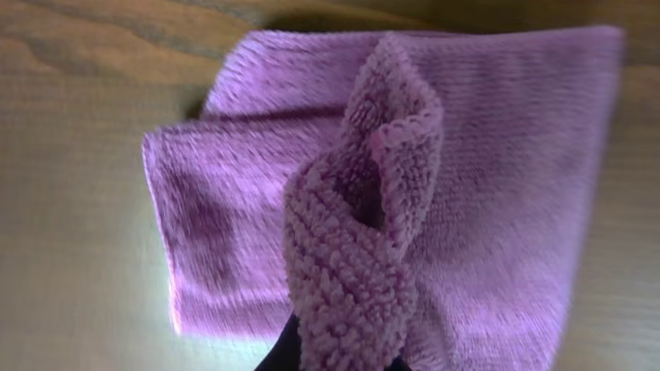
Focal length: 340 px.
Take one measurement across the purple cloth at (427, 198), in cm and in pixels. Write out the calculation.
True size ~ 18.2 cm
Edge pixels: (153, 198), (591, 198)
Size in pixels = 591 - 153 = 438 px
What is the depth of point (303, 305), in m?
0.076
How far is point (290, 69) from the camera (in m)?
0.130
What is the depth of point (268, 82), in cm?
13.2
